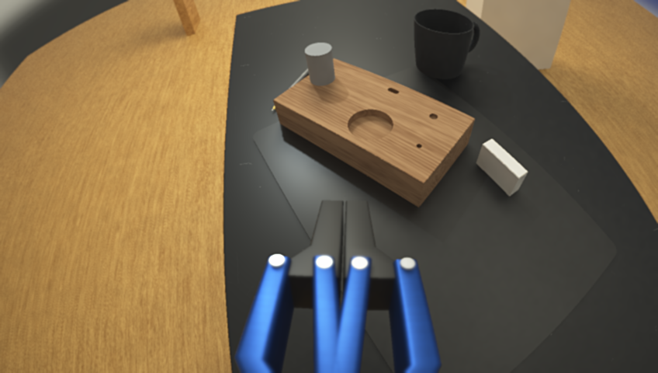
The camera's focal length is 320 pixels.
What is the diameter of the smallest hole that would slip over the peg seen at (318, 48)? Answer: About 3.2 cm
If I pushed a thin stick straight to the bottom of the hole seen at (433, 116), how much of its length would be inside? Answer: About 0.4 cm
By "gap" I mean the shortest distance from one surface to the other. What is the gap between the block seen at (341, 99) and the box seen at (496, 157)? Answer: About 2.2 cm
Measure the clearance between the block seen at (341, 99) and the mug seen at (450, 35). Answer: About 8.7 cm
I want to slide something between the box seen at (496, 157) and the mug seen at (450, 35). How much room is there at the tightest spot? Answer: About 15.1 cm
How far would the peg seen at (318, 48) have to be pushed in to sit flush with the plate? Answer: About 4.4 cm
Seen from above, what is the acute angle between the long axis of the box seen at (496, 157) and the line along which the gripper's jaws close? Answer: About 58 degrees
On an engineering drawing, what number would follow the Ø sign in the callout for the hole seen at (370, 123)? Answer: About 4.9 cm
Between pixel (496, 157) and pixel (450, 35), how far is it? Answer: About 18.1 cm
